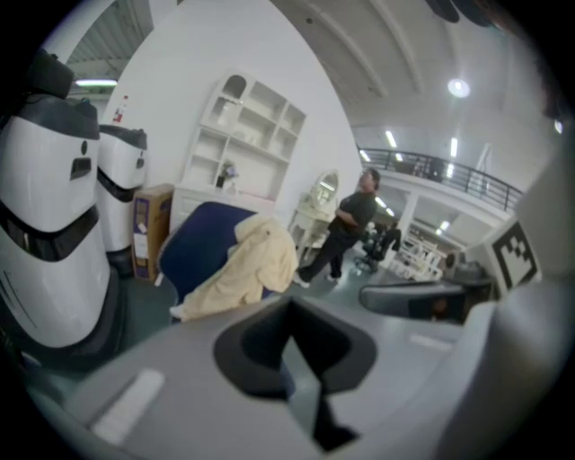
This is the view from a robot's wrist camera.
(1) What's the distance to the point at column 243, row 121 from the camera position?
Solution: Approximately 115.2 cm.
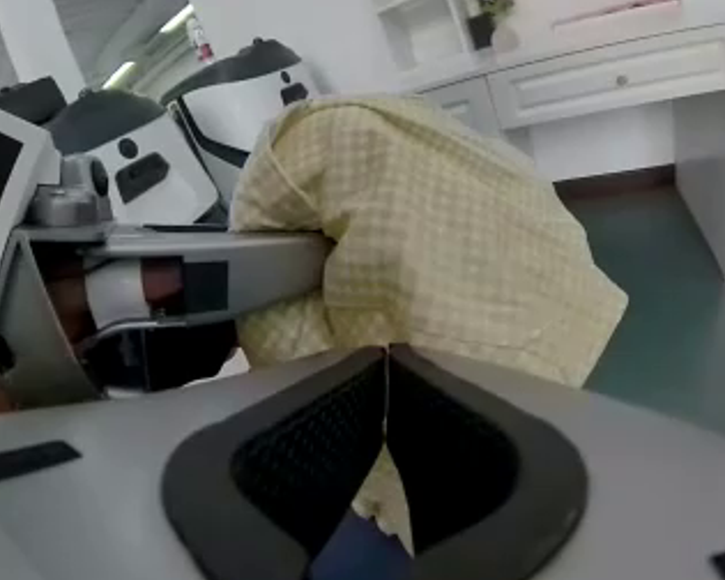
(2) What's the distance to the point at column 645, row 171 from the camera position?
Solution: Approximately 107.2 cm.
